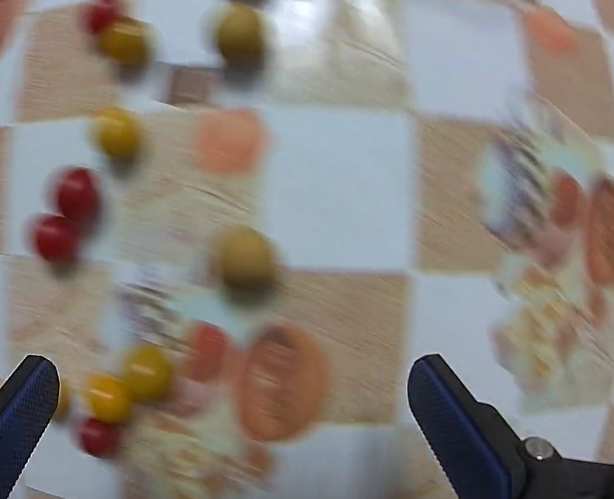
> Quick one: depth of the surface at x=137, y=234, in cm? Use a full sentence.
Along the camera's viewing axis, the surface at x=137, y=234 is 16.5 cm out.
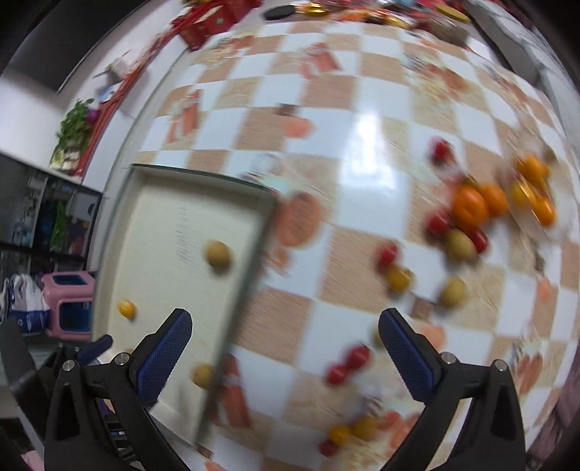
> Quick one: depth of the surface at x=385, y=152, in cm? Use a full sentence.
Along the camera's viewing axis, the surface at x=385, y=152 is 18.4 cm out.
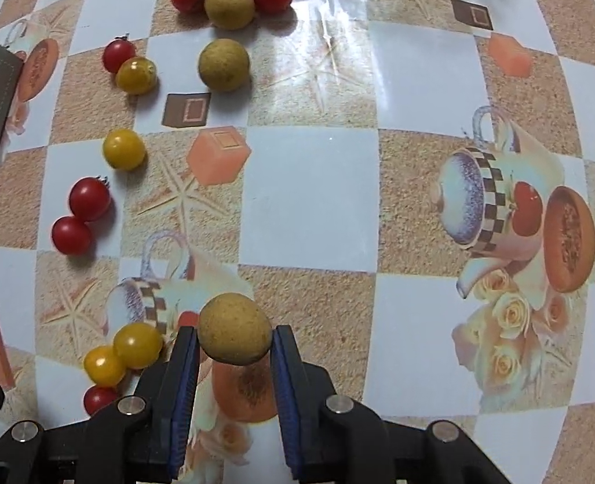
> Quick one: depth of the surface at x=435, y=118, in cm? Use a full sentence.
Along the camera's viewing axis, the surface at x=435, y=118 is 15.7 cm out.
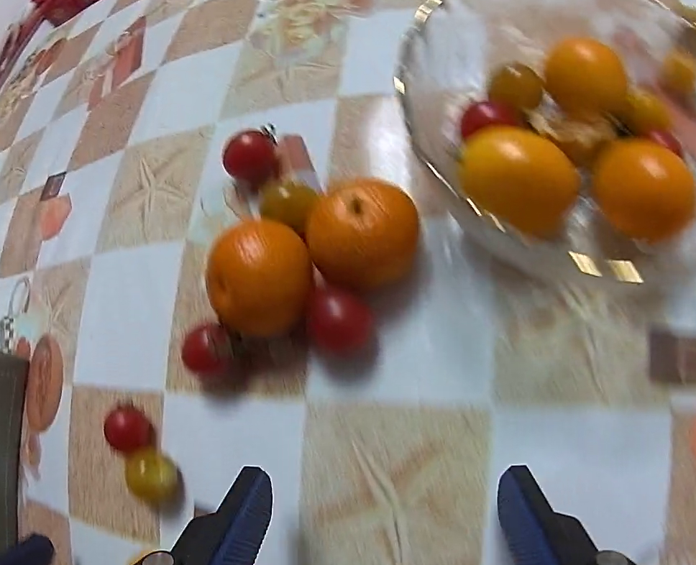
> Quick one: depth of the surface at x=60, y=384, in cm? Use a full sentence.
Along the camera's viewing axis, the surface at x=60, y=384 is 18.6 cm out.
